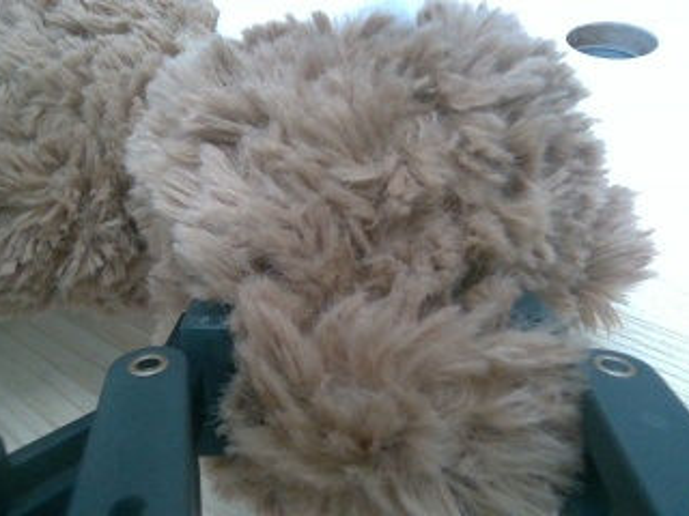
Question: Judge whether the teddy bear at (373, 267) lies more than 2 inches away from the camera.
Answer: Yes.

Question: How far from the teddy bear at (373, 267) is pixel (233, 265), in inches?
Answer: Around 1.0 inches.

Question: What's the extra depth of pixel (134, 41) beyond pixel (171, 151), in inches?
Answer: Around 1.6 inches.

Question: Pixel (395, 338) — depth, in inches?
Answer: Around 2.9 inches.

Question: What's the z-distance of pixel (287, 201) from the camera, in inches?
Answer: Around 3.3 inches.

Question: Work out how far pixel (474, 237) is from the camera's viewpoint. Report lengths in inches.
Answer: Around 3.3 inches.

